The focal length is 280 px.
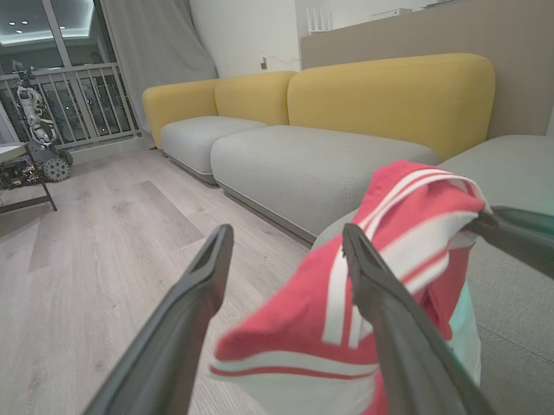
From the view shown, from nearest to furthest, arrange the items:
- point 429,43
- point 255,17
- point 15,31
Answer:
1. point 429,43
2. point 255,17
3. point 15,31

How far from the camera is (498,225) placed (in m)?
0.157

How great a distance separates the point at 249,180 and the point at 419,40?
110.0cm

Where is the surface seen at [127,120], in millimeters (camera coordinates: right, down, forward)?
(-1832, -1080, 3508)

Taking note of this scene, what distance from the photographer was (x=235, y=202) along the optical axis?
1704 mm

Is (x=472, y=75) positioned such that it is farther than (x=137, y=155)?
No

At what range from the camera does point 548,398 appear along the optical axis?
1.053ft

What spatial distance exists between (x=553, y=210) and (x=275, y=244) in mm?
928

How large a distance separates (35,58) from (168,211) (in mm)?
2749

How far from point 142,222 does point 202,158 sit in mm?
542

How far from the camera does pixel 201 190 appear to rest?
6.357 feet

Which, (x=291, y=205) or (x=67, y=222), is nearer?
(x=291, y=205)

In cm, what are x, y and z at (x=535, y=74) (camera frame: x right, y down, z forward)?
(100.6, -51.8, 98.1)

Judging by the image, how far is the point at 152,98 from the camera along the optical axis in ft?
8.681

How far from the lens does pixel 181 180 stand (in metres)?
2.197

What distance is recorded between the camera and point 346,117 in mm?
1505

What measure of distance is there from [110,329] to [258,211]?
772mm

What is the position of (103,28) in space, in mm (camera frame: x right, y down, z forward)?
(-1957, -2015, 3126)

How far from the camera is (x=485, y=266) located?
43.4 cm

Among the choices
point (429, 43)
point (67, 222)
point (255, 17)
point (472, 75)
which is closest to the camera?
point (472, 75)

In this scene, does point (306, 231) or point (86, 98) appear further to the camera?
point (86, 98)

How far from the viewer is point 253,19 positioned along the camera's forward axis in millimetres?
2437

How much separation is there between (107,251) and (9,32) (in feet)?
9.989
